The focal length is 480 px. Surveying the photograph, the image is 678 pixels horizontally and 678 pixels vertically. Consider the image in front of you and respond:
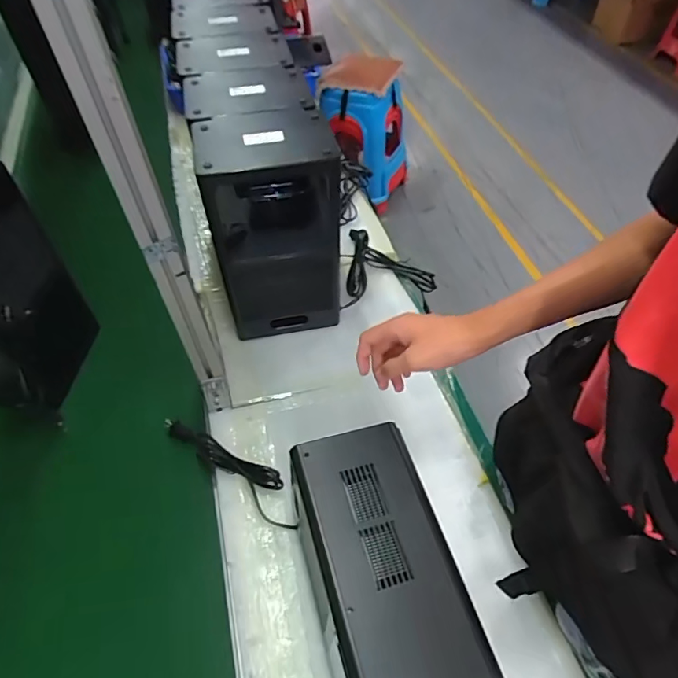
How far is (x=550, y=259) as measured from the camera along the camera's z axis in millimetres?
2378

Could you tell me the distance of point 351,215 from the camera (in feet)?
3.65

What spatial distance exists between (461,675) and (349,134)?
6.542ft

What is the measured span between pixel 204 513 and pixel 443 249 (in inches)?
60.56

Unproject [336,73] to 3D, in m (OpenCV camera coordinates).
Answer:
(-0.011, -1.086, 1.981)

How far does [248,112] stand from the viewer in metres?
0.71

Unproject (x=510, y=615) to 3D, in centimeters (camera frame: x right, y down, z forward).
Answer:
(22.7, 36.5, 63.9)

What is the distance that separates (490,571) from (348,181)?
90.6 centimetres

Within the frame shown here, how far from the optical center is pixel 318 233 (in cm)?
113.8

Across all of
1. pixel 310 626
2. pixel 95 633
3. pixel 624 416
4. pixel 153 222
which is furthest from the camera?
pixel 95 633

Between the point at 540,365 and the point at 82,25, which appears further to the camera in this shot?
the point at 540,365

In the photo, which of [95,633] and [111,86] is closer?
[111,86]

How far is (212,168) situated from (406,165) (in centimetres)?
185.6

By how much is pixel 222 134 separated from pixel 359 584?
1.957 feet

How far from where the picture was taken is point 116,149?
505 millimetres

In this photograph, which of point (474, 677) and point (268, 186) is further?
point (268, 186)

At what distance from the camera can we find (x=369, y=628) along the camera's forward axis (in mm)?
452

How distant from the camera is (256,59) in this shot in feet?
2.65

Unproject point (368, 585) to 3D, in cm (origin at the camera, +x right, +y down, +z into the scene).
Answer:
(2.9, 24.2, 47.6)

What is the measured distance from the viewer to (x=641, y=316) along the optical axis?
12.53 inches

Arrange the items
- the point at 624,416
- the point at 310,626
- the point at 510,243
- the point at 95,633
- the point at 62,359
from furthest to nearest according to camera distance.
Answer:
the point at 510,243 → the point at 95,633 → the point at 62,359 → the point at 310,626 → the point at 624,416

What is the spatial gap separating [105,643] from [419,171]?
7.256 feet

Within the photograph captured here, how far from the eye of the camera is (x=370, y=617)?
457mm
